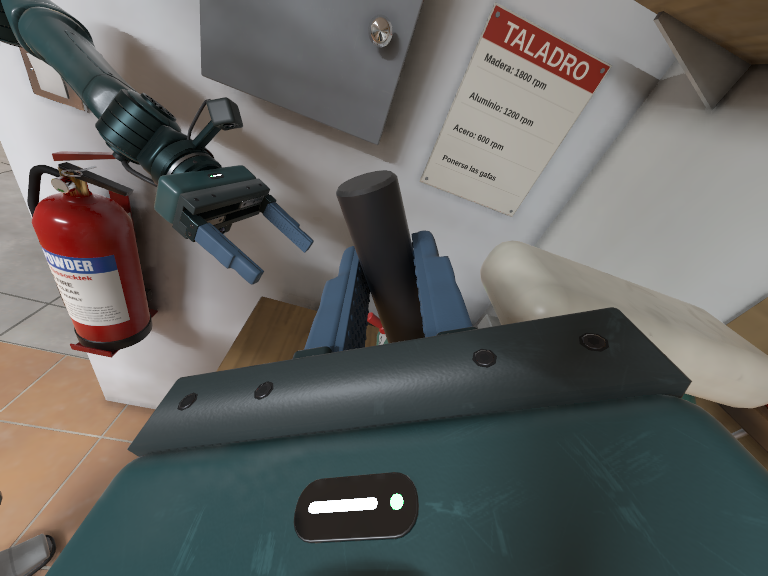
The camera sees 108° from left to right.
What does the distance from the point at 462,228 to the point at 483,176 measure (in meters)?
0.127

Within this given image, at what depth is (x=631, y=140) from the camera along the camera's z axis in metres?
0.534

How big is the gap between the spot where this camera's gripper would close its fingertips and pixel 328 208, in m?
0.559

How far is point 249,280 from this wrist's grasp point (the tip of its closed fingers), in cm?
20.6

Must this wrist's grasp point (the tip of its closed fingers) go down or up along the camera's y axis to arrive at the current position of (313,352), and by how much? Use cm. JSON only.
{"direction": "down", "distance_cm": 3.7}

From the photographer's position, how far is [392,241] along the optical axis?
11.7cm

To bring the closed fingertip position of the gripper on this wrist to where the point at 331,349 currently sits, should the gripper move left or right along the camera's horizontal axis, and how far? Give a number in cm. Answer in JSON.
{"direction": "left", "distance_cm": 2.0}

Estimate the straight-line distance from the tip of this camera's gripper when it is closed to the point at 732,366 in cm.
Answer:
25.8

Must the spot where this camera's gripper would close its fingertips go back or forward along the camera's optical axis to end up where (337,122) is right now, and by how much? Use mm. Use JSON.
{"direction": "forward", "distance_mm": 329}

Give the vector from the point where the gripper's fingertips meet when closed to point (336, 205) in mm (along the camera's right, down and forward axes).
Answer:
(-115, -176, 511)

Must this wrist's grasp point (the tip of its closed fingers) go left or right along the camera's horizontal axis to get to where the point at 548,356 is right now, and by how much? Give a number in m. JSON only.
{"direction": "right", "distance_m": 0.028}

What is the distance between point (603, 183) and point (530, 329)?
0.689 metres

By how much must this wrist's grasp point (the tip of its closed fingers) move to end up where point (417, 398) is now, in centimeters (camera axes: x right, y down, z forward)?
(0.3, 3.9, -9.7)

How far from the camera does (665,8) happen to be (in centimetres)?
35.1

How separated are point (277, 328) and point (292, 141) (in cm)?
41.5

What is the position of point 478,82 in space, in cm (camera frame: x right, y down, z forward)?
(17.3, -37.6, 51.5)

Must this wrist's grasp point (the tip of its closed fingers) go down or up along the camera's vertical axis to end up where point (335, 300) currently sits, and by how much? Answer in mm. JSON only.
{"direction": "down", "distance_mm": 23}

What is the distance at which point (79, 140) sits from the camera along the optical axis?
589 mm

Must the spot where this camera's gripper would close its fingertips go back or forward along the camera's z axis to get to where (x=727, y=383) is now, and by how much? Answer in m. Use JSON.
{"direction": "forward", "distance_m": 0.052}

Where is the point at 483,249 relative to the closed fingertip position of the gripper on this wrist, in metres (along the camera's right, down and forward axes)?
(0.253, -0.081, 0.573)
